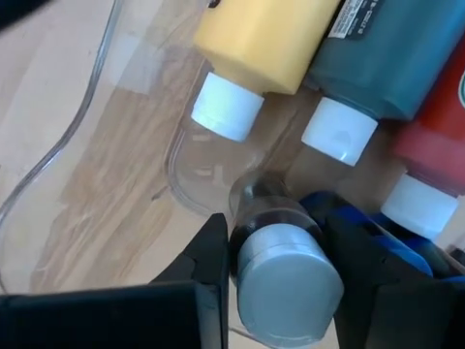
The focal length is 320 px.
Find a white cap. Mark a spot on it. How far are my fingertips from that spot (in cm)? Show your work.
Where the fingertips would meet: at (278, 232), depth ≈ 11.0 cm
White cap: at (340, 129), depth ≈ 12.9 cm
Ahead = object depth − fingertip depth = 12.9 − 11.0 = 1.9 cm
Right of the fingertips ≈ 2.8 cm
Down from the fingertips ≈ -3.9 cm
Distance = √(ahead² + right² + down²) = √(1.9² + 2.8² + (-3.9)²) = 5.2 cm
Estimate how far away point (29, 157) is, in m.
0.18
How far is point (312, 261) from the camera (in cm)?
7.6
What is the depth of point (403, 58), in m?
0.12
